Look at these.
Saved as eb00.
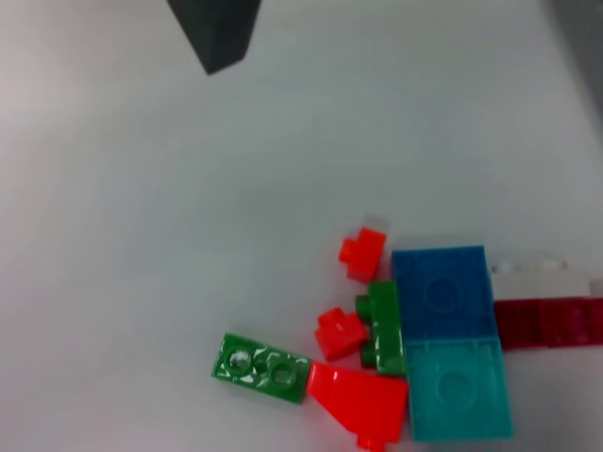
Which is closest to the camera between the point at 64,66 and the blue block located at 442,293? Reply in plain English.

Between the point at 64,66 and the blue block located at 442,293, the lens is nearest to the blue block located at 442,293.

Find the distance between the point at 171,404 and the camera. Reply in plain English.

In camera coordinates, the point at 171,404 has a depth of 19.8 centimeters.

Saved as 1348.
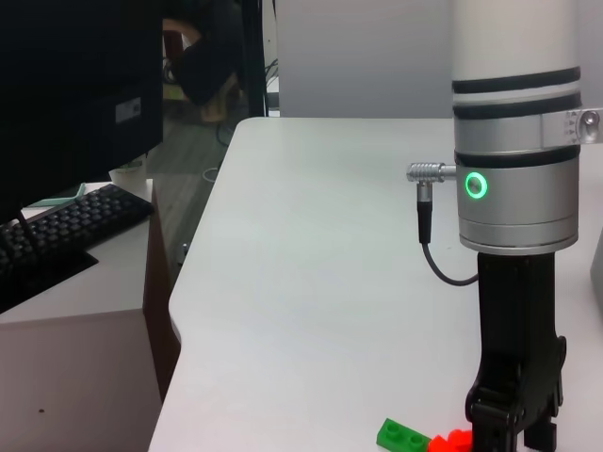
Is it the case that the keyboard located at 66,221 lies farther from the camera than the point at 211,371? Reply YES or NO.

YES

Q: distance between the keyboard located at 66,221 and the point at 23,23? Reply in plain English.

Going straight from the keyboard located at 66,221 to the point at 23,23 covers 35.1 centimeters.

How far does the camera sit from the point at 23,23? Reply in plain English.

Looking through the camera, the point at 23,23 is about 67.1 centimeters away.

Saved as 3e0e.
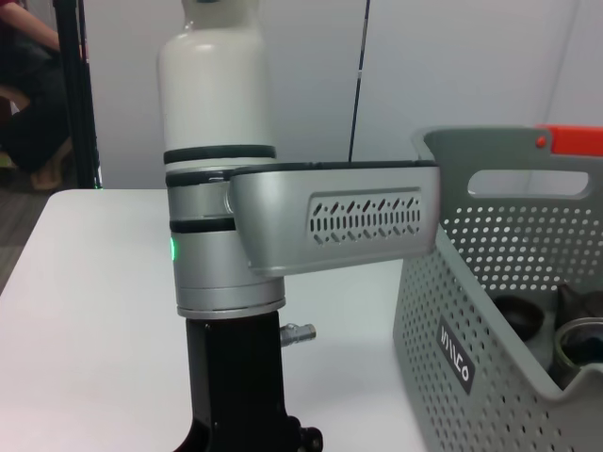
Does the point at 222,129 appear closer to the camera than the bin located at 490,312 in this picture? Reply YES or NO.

YES

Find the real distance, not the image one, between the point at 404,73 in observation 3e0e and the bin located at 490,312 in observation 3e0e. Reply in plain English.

The segment joining the point at 404,73 in observation 3e0e and the bin located at 490,312 in observation 3e0e has a length of 61.2 centimeters.

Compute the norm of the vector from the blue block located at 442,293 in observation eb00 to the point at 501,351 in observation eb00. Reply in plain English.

The Euclidean distance from the blue block located at 442,293 in observation eb00 to the point at 501,351 in observation eb00 measures 2.7 centimeters.

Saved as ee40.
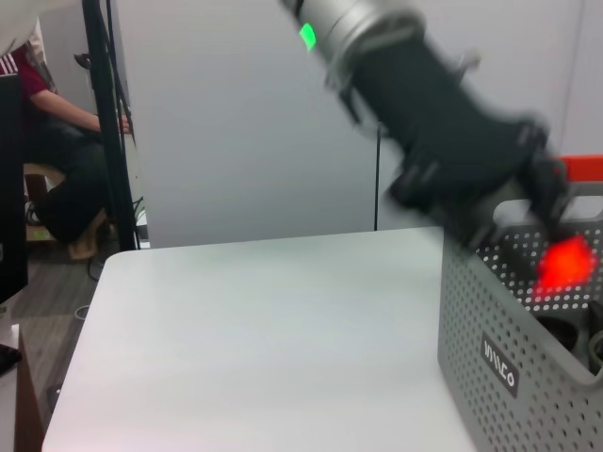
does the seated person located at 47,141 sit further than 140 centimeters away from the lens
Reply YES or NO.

YES

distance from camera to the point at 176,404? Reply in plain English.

The point at 176,404 has a depth from the camera of 52.4 centimeters.

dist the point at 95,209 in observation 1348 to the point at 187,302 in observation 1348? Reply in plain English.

Taking depth into account, the point at 95,209 in observation 1348 and the point at 187,302 in observation 1348 are 54.0 centimeters apart.

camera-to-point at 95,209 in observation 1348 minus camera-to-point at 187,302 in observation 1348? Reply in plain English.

The point at 95,209 in observation 1348 sits deeper in the scene than the point at 187,302 in observation 1348, by 46.8 centimeters.

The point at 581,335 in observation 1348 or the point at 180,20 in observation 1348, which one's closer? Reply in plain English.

Comparing the point at 180,20 in observation 1348 and the point at 581,335 in observation 1348, the smaller distance from the camera belongs to the point at 581,335 in observation 1348.

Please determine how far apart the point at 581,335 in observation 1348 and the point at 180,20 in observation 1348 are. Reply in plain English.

A straight line from the point at 581,335 in observation 1348 to the point at 180,20 in observation 1348 would be 224.2 centimeters long.

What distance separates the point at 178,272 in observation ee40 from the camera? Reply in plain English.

The camera is separated from the point at 178,272 in observation ee40 by 75.8 centimeters.

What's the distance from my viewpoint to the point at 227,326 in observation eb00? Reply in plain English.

The picture puts the point at 227,326 in observation eb00 at a depth of 20.5 centimeters.

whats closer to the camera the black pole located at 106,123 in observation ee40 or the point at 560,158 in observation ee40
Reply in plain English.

Of the point at 560,158 in observation ee40 and the black pole located at 106,123 in observation ee40, the one nearer the lens is the point at 560,158 in observation ee40.

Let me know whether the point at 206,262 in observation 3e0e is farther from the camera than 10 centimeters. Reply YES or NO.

YES

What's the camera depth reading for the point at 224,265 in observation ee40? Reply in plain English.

The range from the camera to the point at 224,265 in observation ee40 is 77.5 centimeters.

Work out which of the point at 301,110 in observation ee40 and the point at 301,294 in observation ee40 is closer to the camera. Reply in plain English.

Of the point at 301,294 in observation ee40 and the point at 301,110 in observation ee40, the one nearer the lens is the point at 301,294 in observation ee40.

